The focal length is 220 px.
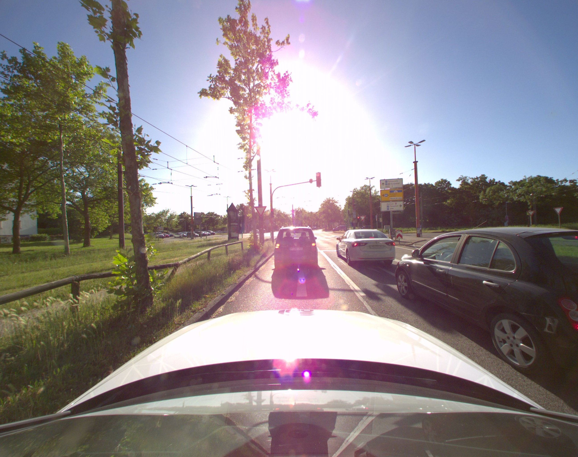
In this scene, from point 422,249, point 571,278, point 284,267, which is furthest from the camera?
point 284,267

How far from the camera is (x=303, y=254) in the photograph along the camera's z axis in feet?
26.5

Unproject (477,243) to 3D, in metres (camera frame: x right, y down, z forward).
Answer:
(2.67, 0.23, 3.13)

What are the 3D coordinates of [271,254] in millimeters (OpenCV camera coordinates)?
(-1183, 1494, 12038)

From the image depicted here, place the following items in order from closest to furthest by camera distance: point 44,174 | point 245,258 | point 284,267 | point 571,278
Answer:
point 571,278 < point 284,267 < point 245,258 < point 44,174

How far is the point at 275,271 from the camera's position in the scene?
25.8ft

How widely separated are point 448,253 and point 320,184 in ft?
45.8

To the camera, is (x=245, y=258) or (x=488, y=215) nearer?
(x=245, y=258)

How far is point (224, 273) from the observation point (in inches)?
238

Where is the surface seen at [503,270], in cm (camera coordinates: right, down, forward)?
(245, 49, 251)

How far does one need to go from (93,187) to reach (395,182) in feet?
110

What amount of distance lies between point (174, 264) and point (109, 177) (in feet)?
87.4

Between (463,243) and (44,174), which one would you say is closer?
(463,243)

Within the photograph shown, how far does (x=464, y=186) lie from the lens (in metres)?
62.5

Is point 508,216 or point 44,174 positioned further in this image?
point 508,216

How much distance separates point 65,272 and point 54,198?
94.7ft

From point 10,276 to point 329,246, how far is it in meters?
16.8

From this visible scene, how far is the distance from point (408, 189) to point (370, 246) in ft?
214

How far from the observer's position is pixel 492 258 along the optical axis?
10.2 feet

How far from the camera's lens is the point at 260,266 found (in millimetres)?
8589

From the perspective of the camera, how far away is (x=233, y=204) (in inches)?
1211

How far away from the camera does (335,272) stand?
7.41m

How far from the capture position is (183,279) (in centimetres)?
491
